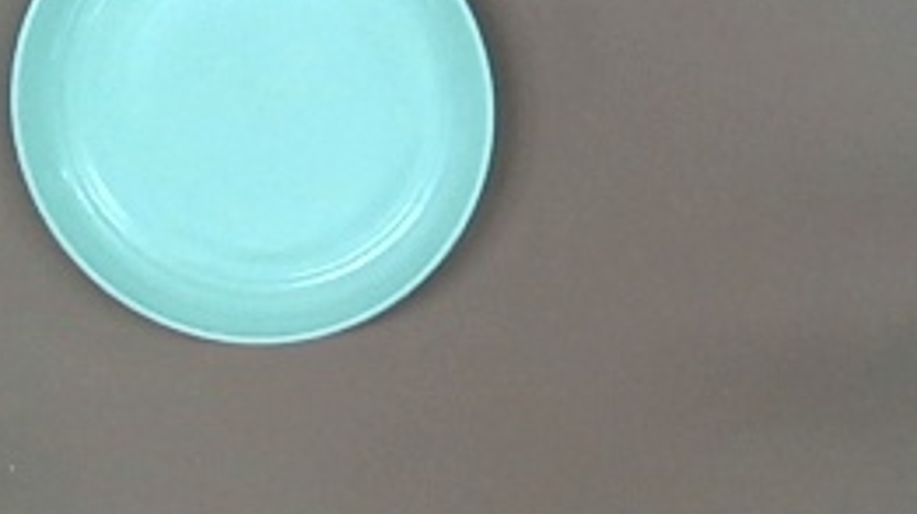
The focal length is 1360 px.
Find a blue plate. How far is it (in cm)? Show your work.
Pixel: (253, 68)
Endpoints: (12, 104), (491, 104)
Size in pixels = 491 - 12 = 479 px
True size: about 19.8 cm
Depth = focal length * true size / size in pixels = 1360 * 19.8 / 479 = 56.2 cm
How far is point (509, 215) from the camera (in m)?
0.59
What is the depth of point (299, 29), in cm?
56.8
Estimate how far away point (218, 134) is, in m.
0.58
